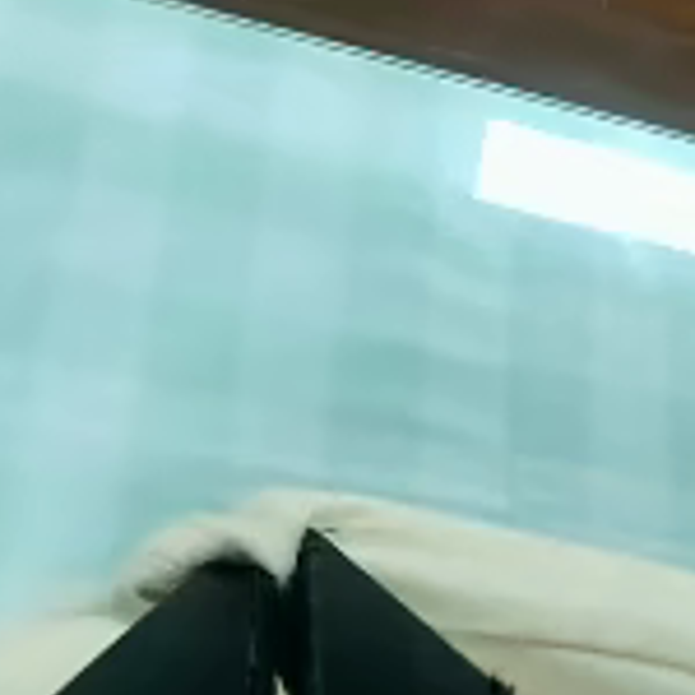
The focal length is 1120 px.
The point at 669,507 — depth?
About 48.1 centimeters

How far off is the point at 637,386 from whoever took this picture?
About 49.9 centimeters

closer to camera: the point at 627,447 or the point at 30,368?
The point at 30,368

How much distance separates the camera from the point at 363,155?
About 49.8 centimeters

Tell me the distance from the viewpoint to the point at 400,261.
About 48.5 centimeters

